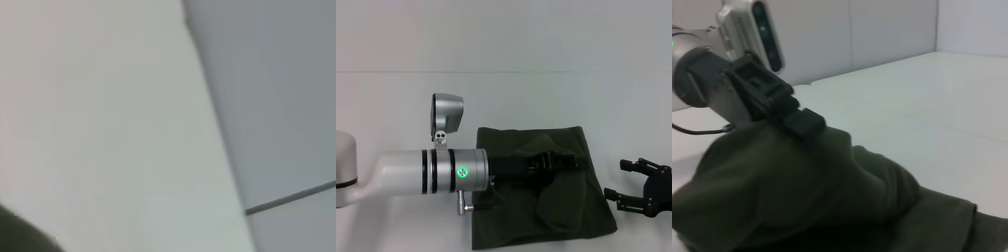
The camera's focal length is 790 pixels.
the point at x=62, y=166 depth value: 38.2 cm
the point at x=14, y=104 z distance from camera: 35.8 cm
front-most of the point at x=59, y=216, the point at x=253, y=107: the point at x=59, y=216
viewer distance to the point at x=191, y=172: 57.9 cm
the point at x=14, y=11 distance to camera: 39.2 cm
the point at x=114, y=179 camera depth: 43.6 cm
